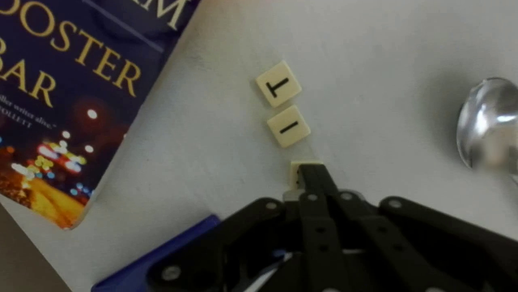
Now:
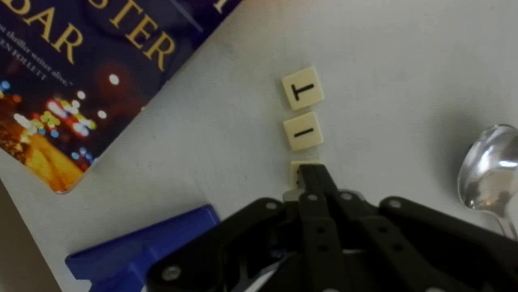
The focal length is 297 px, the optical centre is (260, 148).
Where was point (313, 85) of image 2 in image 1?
[288, 79]
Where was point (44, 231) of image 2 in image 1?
[67, 266]
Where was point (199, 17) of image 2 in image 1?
[157, 38]
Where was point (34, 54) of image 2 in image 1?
[16, 106]
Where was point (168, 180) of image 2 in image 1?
[169, 198]
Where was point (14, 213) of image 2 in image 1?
[37, 254]
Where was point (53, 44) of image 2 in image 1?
[31, 93]
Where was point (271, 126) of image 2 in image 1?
[256, 127]
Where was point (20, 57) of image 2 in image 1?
[5, 111]
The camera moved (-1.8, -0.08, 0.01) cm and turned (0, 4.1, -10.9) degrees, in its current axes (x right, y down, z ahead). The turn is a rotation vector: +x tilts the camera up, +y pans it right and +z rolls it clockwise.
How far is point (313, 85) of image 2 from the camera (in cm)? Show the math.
Same point in image 1: (288, 79)
Lens distortion: small
Corrected for the turn = (288, 79) rotated by (0, -4.1, 10.9) degrees = (279, 84)
Parallax in x = 279 - 313 = -34 px
Pixels from centre = 279 - 260 = 19 px
Depth = (focal length * move right - pixels from centre * move ahead) / parallax = (297 * (-1.8) - 19 * 0.01) / (-34) = (-534.6 - 0.19) / (-34) = -534.79 / (-34) = 15.7 cm
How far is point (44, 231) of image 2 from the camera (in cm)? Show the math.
Same point in image 1: (67, 266)
Lens distortion: small
Corrected for the turn = (67, 266) rotated by (0, -4.1, 10.9) degrees = (15, 230)
Parallax in x = 15 - 44 = -29 px
Pixels from centre = 15 - 260 = -245 px
Depth = (focal length * move right - pixels from centre * move ahead) / parallax = (297 * (-1.8) - (-245) * 0.01) / (-29) = (-534.6 - (-2.45)) / (-29) = -532.15 / (-29) = 18.3 cm
